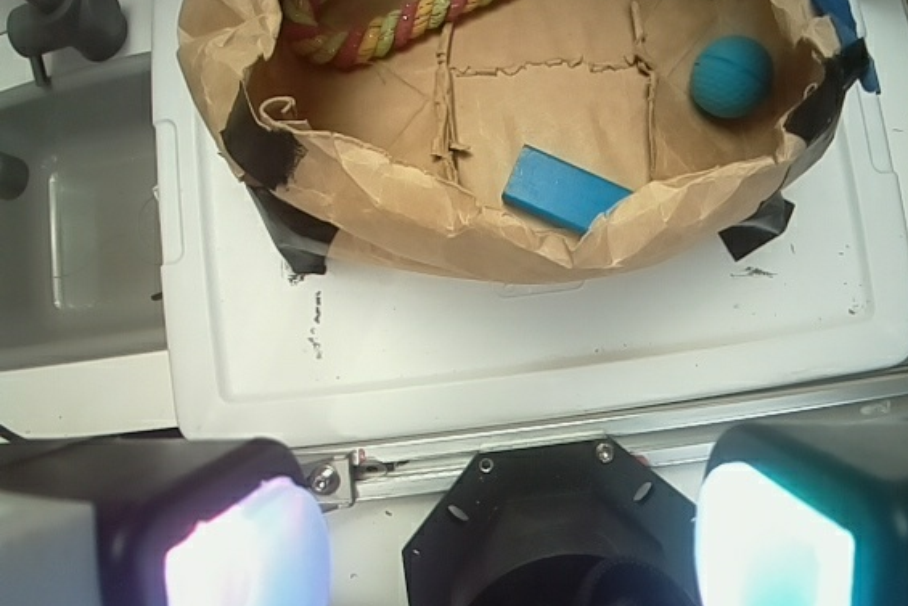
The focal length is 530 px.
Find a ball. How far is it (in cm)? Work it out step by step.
Pixel: (732, 73)
Edges: (722, 117), (738, 37)
Size in pixels = √((738 − 722)² + (117 − 37)²) = 82 px
Actual size ≈ 3.9 cm
Distance from the camera = focal length × actual size / size in pixels = 530 × 3.9 / 82 = 25.2 cm
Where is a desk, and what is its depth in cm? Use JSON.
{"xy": [529, 351], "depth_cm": 28.0}
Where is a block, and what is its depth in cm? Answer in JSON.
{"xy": [563, 192], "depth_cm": 27.0}
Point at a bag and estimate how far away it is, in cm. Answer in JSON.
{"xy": [225, 29], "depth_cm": 19.1}
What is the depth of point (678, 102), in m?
0.280
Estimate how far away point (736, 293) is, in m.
0.280
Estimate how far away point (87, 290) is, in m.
0.368
